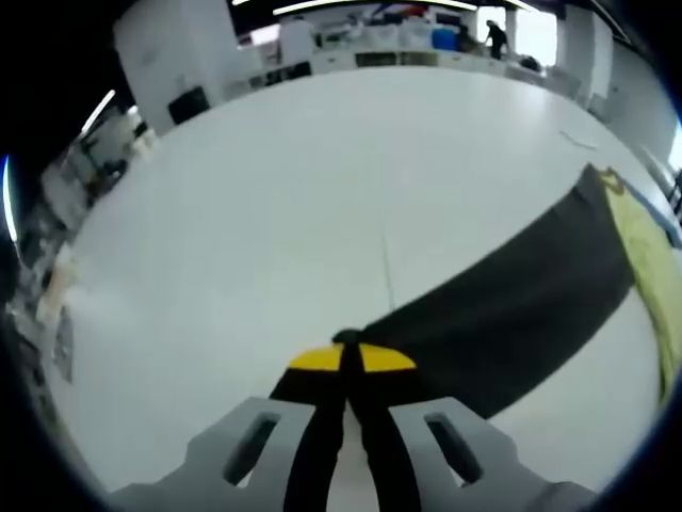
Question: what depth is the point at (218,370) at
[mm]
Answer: 119 millimetres.

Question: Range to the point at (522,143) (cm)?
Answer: 23.4 centimetres.

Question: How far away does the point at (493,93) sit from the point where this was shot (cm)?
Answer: 39.3 centimetres.

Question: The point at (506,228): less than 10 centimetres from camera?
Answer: No.

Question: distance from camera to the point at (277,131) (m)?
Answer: 0.320 metres.

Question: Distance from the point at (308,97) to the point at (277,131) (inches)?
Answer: 7.5 inches.

